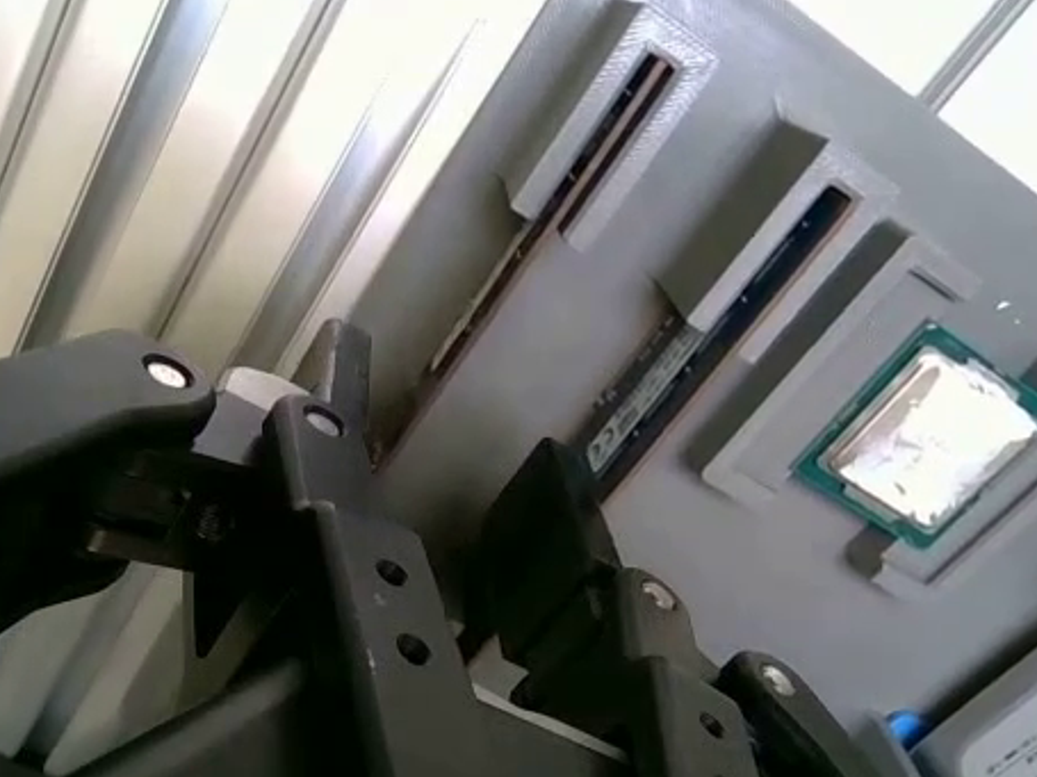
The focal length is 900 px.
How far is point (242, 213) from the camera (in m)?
0.174
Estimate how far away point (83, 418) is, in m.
0.090
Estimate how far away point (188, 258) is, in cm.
17.8
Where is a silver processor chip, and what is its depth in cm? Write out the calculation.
Pixel: (937, 434)
Endpoints: (875, 502), (994, 377)
Apparent size = √((994 - 875)² + (502 - 377)²) = 173 px
True size ≈ 3.2 cm
Depth = focal length × true size / apparent size = 900 × 3.2 / 173 = 16.6 cm
